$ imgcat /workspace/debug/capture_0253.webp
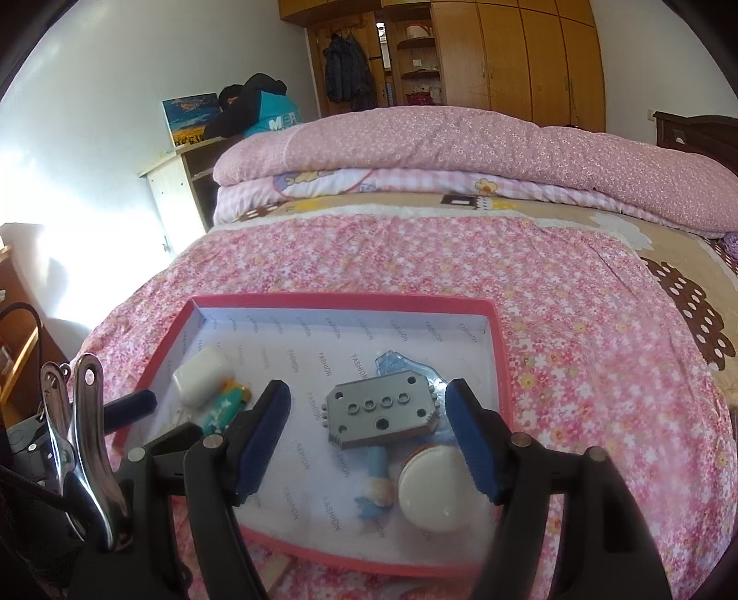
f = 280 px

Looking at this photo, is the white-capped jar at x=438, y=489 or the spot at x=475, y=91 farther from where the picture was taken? spot at x=475, y=91
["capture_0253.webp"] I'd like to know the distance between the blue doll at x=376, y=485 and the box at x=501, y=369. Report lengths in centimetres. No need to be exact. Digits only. 10
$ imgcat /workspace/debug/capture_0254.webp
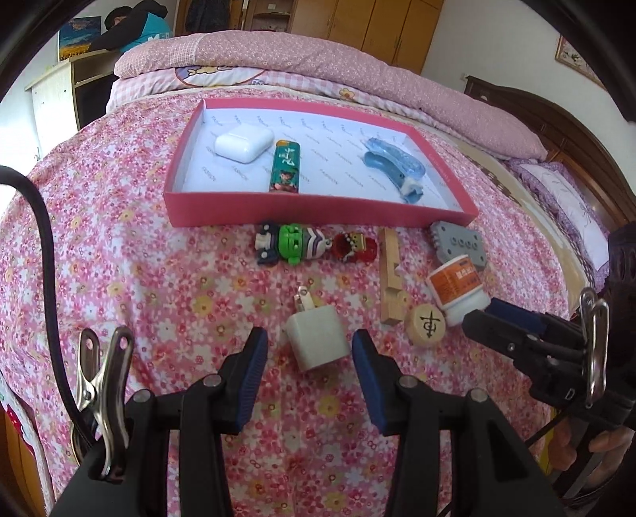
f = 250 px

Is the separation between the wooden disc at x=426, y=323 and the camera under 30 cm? Yes
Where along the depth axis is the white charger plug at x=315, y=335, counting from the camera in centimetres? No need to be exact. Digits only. 12
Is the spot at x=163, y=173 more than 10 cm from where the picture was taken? Yes
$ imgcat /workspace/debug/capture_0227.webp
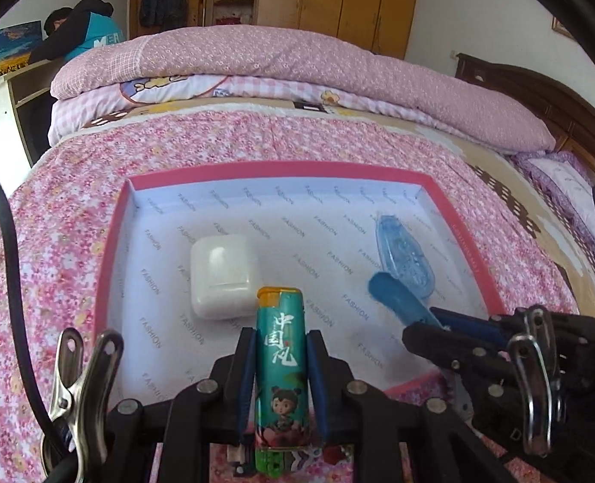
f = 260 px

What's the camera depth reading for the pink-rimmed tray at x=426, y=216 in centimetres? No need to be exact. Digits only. 25
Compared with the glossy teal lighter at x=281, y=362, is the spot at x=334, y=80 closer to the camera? No
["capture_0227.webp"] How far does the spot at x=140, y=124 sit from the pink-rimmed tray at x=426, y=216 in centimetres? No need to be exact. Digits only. 43
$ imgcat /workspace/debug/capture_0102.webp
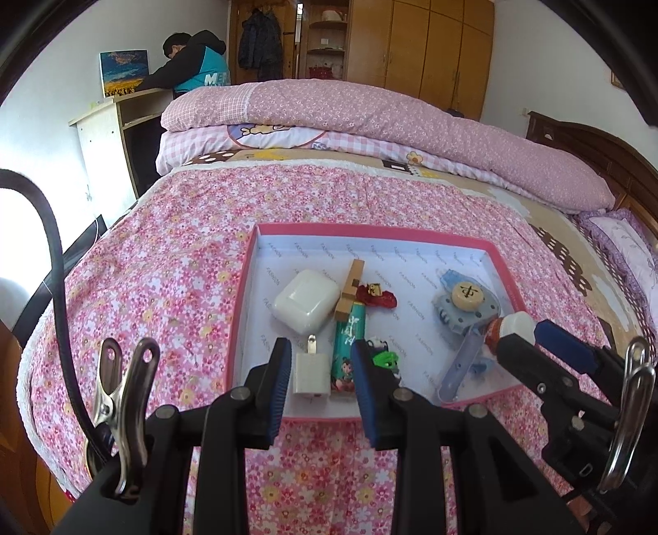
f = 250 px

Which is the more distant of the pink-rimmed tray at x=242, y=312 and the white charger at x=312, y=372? pink-rimmed tray
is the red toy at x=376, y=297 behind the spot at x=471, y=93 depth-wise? No
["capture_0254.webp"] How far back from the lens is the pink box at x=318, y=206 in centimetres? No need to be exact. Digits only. 16
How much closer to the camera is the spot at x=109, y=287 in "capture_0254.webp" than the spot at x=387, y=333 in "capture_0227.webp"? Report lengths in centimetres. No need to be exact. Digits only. 5
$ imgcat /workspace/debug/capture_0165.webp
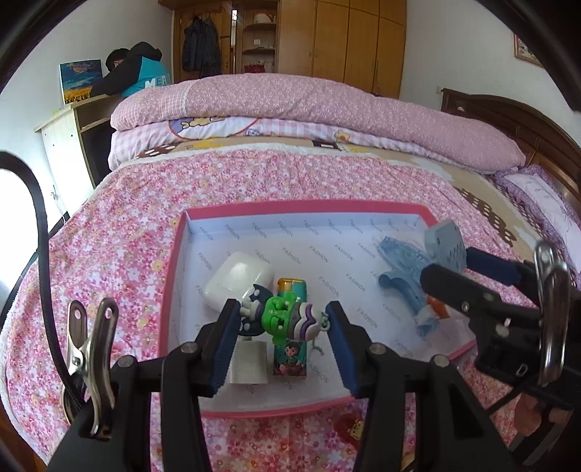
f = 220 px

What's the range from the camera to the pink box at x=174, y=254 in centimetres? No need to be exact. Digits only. 17
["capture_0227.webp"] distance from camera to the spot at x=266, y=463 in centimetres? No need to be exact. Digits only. 9
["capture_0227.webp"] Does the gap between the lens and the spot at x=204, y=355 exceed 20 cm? No
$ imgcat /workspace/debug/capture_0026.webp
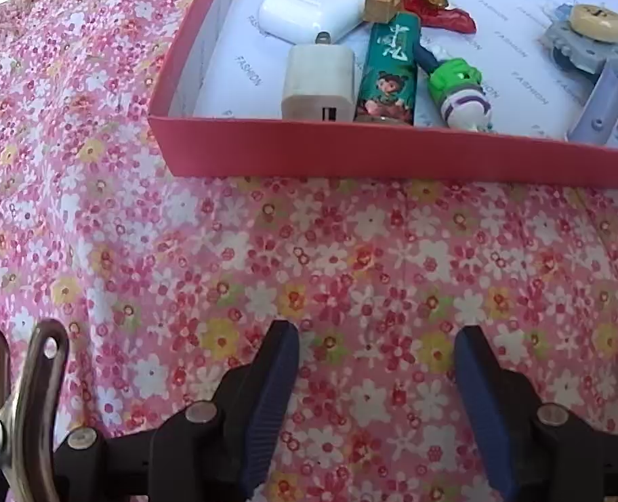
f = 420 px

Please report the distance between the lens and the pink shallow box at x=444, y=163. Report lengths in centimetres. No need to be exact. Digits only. 13
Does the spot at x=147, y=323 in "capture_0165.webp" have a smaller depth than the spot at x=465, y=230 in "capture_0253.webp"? Yes
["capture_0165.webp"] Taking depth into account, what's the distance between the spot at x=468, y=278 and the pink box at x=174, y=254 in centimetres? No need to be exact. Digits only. 20
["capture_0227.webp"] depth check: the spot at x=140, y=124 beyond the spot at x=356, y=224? Yes
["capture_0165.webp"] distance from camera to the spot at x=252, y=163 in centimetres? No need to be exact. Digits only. 38
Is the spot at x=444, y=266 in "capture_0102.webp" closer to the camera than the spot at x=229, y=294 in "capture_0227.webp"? No
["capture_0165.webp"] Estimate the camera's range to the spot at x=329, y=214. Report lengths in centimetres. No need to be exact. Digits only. 23
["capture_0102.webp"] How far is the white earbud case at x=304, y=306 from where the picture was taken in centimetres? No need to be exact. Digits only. 19
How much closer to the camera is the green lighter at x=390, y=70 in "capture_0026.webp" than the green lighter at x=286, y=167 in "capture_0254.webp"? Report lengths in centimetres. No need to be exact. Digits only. 3
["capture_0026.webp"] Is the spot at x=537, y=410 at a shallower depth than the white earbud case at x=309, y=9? Yes
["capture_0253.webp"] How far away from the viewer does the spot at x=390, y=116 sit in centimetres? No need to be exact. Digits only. 61
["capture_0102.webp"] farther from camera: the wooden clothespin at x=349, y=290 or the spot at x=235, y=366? wooden clothespin at x=349, y=290
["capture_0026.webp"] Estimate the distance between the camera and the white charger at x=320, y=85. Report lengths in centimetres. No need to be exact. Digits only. 13
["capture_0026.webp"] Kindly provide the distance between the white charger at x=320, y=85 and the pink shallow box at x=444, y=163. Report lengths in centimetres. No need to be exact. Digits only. 5
